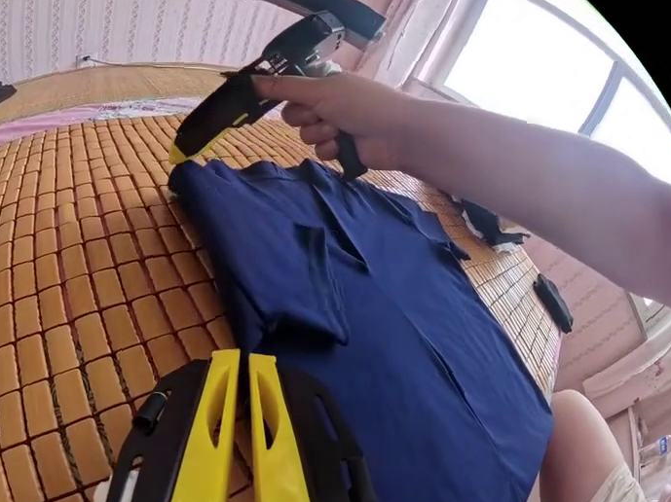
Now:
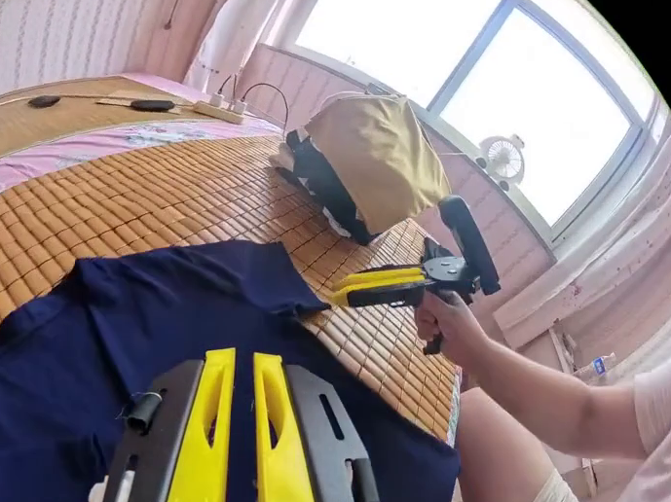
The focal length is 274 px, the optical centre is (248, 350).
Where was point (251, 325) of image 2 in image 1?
[424, 244]
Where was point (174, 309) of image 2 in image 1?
[377, 215]
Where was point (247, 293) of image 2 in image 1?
[421, 227]
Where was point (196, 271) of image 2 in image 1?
[389, 203]
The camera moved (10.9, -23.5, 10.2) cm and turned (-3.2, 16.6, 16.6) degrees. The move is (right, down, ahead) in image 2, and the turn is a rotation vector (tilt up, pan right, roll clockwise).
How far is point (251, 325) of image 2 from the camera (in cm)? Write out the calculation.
In image 1: (424, 244)
Lens distortion: too large to triangulate
Estimated depth ≈ 34.2 cm
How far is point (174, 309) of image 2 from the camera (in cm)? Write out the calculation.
In image 1: (377, 215)
Lens distortion: too large to triangulate
Estimated depth ≈ 31.8 cm
